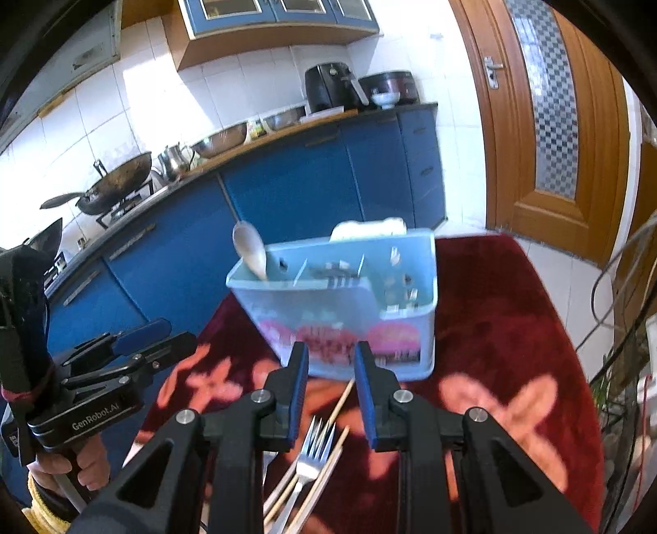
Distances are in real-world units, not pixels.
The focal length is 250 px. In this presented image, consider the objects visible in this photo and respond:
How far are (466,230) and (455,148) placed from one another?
0.518m

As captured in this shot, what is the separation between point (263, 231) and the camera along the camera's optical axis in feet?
2.415

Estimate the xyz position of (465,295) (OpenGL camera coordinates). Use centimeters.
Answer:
(19.1, -1.4, -31.8)

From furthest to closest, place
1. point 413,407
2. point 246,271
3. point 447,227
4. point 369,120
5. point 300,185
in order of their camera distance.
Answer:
point 447,227
point 369,120
point 300,185
point 246,271
point 413,407

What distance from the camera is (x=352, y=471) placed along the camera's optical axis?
0.598 ft

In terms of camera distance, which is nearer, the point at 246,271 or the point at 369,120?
the point at 246,271

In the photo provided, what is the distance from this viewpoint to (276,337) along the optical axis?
0.264 metres

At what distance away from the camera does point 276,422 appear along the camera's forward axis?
0.068 metres

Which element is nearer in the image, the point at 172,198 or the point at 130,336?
the point at 130,336

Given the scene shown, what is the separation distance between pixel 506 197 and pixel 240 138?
4.522ft

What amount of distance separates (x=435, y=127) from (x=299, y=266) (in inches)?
56.16

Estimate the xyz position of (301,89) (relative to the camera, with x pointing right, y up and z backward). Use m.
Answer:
(-0.157, 1.097, -1.091)

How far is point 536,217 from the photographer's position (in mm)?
1023

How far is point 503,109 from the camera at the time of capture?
811 mm

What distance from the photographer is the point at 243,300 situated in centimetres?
24.3

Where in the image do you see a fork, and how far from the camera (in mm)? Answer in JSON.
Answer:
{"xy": [309, 456], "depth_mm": 198}

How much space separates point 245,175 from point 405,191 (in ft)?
2.660

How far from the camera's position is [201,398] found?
11.28 inches
